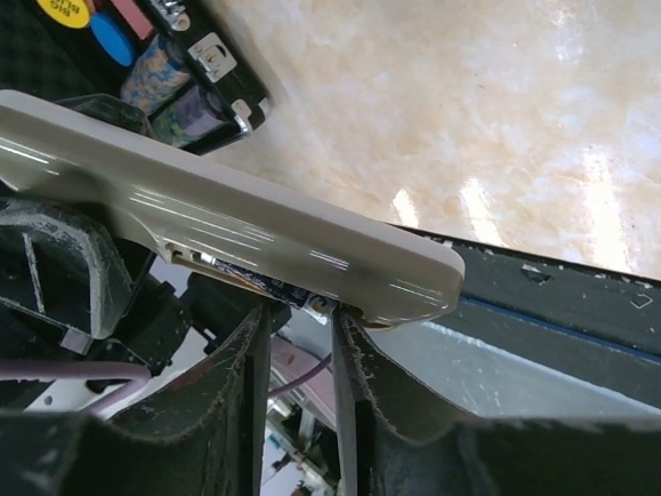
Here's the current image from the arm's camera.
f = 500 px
distance from the dark bluish strip at (259, 277) to the point at (440, 101) is roughly 18.1 centimetres
Depth comparison of the dark bluish strip at (259, 277) and the point at (119, 166): the farther is the dark bluish strip at (259, 277).
Going straight from the point at (569, 154) to the point at (119, 166) covers 21.2 centimetres.
Looking through the camera, the point at (569, 154) is about 24.4 centimetres away.
The point at (276, 45) sits 33.2 centimetres from the camera.
The point at (199, 486) has a depth from the camera of 6.3 centimetres.
